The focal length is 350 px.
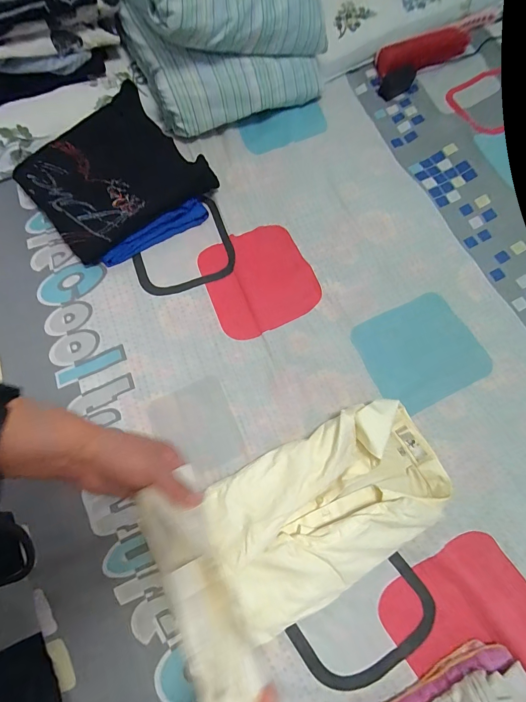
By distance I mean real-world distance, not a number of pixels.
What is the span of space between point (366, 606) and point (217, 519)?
22.6 cm

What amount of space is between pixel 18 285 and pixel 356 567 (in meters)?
0.69

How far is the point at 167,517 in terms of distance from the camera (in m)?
0.30

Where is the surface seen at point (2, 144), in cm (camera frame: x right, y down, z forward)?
(-49.0, -38.8, 65.8)

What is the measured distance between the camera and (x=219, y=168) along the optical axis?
0.71 meters

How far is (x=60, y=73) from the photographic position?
658 millimetres

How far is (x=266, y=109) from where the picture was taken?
2.470 ft

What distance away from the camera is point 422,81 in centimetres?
83.2

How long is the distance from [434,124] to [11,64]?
838mm

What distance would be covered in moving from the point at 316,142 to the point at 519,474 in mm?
722

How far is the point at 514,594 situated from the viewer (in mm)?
464

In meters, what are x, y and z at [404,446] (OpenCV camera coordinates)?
(0.214, 0.144, 0.537)

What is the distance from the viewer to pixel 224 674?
0.26 m

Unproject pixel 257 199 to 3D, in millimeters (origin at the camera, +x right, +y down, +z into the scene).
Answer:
(-10, -302, 702)

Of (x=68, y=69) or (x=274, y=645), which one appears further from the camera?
(x=68, y=69)

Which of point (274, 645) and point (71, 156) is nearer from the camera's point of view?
point (274, 645)

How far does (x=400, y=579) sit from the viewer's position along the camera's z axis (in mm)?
477

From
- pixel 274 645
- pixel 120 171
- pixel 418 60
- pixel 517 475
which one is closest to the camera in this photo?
pixel 274 645

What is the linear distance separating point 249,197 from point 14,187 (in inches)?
17.80

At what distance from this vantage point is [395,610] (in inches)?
18.10

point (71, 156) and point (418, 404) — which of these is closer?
point (418, 404)

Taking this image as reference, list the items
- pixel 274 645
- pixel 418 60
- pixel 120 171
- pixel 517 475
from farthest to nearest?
pixel 418 60, pixel 120 171, pixel 517 475, pixel 274 645

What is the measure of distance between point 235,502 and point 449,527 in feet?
1.00
